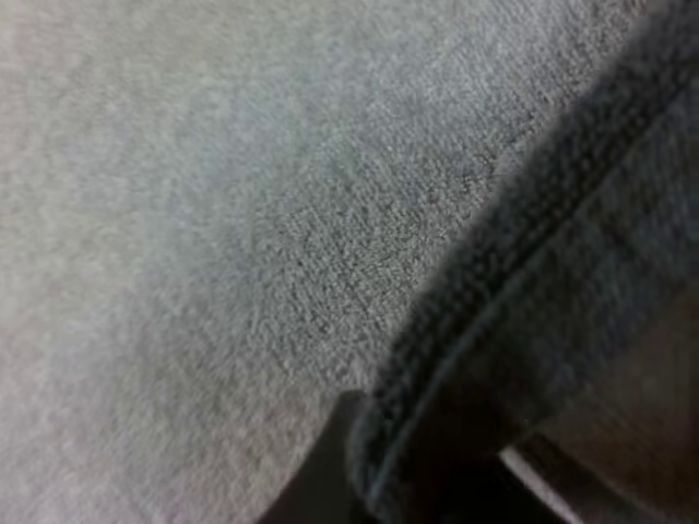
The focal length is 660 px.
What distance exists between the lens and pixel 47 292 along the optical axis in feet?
0.867

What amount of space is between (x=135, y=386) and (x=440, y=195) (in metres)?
0.135

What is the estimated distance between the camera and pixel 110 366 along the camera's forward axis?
0.840 ft

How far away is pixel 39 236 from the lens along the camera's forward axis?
10.46 inches

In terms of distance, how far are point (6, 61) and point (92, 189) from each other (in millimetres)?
68

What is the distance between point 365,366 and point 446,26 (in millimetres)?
117

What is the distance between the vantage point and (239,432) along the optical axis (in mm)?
241

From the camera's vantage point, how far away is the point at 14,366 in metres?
0.268

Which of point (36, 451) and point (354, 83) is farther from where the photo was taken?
point (36, 451)

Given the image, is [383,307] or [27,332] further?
[27,332]

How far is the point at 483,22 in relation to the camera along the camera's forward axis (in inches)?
8.62

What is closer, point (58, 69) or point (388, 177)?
point (388, 177)

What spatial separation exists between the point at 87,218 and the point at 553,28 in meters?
0.182

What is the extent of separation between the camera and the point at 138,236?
254 mm

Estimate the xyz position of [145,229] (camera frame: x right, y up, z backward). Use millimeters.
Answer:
(-82, 17, -253)

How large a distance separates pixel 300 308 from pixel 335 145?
0.058 meters

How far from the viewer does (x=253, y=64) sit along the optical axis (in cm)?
24.1

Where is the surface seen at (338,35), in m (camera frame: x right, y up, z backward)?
(-0.009, 0.083, -0.233)

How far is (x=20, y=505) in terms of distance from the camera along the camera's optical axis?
10.51 inches

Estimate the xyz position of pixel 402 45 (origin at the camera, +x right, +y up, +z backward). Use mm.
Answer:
(13, 77, -226)
